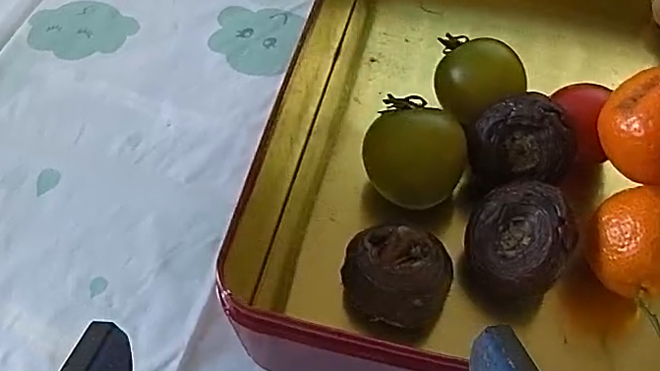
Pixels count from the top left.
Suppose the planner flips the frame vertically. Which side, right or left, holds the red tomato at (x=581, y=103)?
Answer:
right
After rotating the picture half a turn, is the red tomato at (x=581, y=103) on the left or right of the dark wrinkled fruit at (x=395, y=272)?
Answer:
left
